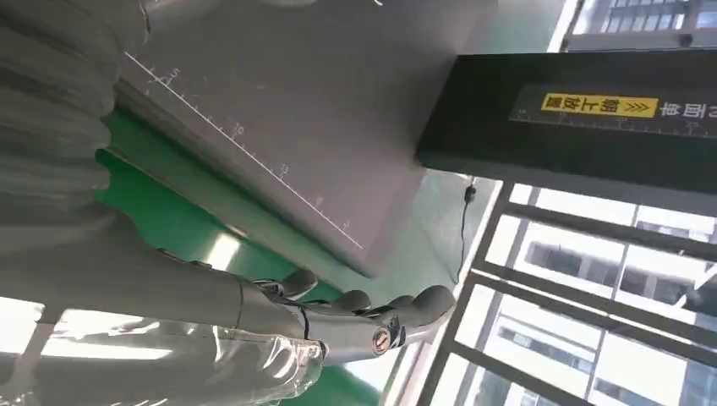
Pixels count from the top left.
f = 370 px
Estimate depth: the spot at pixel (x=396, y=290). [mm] 521 mm.
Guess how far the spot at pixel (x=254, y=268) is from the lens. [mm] 282 mm.
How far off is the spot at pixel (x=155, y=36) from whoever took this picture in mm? 174 mm.
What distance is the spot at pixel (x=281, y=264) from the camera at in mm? 307 mm.
